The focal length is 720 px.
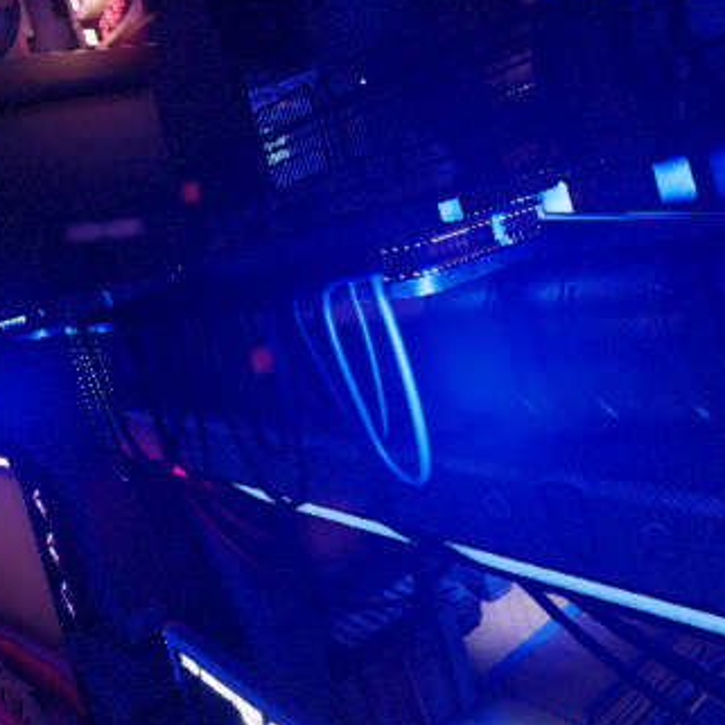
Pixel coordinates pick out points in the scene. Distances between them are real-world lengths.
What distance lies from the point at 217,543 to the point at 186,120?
12713 mm

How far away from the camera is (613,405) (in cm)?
680

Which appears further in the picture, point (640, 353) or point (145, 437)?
point (145, 437)

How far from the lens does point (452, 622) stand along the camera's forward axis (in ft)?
66.2

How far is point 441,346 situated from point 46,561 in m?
17.1

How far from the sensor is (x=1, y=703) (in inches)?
977

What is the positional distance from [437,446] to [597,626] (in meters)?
17.1

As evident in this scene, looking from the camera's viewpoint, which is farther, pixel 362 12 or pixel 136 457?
pixel 362 12

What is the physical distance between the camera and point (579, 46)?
18.0 feet

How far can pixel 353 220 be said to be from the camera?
25.5ft

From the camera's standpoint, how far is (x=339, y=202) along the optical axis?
14066 mm

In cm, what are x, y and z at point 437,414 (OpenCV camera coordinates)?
(72, 51, 821)

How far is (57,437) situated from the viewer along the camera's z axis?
632 inches

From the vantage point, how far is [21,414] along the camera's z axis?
50.8 feet

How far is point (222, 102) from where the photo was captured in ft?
73.3

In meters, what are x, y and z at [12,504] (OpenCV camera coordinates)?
(-12.13, 4.93, 24.04)

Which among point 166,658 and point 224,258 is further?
point 166,658

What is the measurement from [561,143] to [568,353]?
13098 mm

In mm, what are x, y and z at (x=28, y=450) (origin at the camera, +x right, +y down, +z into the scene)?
(-8250, 2185, 17032)

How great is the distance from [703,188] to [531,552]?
12.8 ft

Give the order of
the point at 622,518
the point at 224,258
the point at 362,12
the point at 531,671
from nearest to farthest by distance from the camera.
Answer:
1. the point at 622,518
2. the point at 224,258
3. the point at 531,671
4. the point at 362,12

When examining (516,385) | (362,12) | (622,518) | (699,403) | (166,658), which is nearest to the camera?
(699,403)

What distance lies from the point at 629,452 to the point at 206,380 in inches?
273
